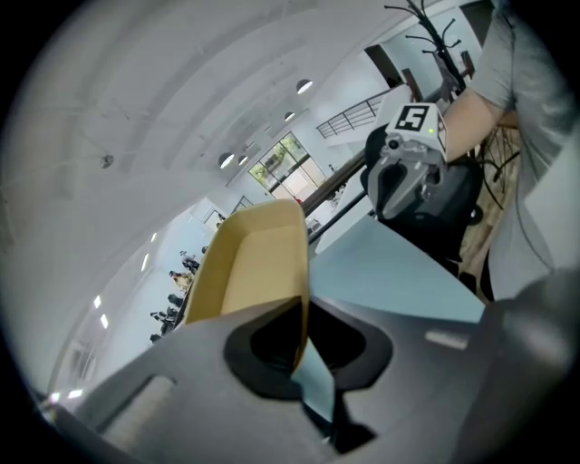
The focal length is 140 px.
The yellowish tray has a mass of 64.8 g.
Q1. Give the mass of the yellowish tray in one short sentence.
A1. The yellowish tray has a mass of 64.8 g.

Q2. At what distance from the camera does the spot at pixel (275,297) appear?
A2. About 14.3 cm.

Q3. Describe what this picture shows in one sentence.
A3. A wide-angle view from a gripper holding a yellowish tray in a bright indoor space, with a person's arm beside a second gripper that has a black-and-white marker on it.

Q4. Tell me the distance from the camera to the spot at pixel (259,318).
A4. About 6.7 cm.

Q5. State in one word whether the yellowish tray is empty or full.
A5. Empty

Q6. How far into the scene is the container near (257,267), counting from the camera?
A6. About 16.9 cm.

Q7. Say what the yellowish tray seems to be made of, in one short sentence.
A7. It seems to be made of plastic.

